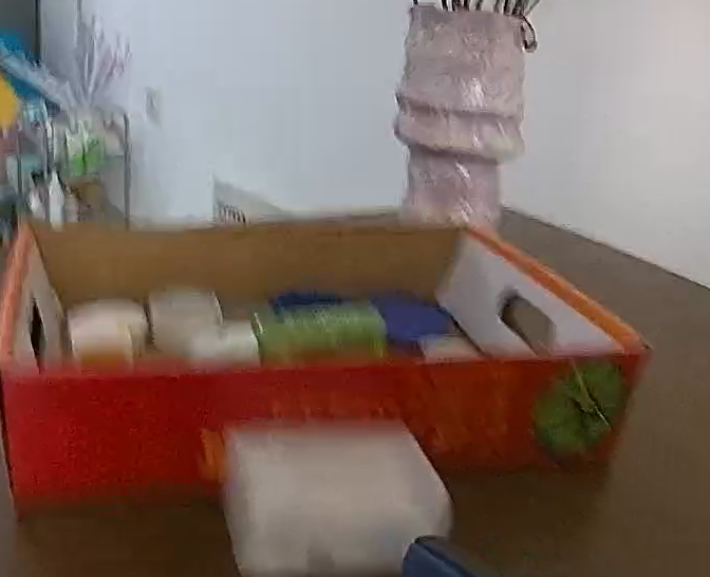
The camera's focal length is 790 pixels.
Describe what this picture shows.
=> A blurry view of an open red cardboard box holding white, green and blue items on a brown surface, with a pale pink container behind it and a blurry white object in front.
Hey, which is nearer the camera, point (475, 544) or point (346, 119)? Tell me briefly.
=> The closer one is point (475, 544).
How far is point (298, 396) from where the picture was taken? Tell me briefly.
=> The camera is 34.2 centimetres from point (298, 396).
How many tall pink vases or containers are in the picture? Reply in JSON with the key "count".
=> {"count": 1}
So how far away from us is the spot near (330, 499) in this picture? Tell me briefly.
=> 30.1 centimetres or so.
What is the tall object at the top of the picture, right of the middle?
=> It is a tall, pale pink, vase-like container with dark, thin things sticking out of its top.
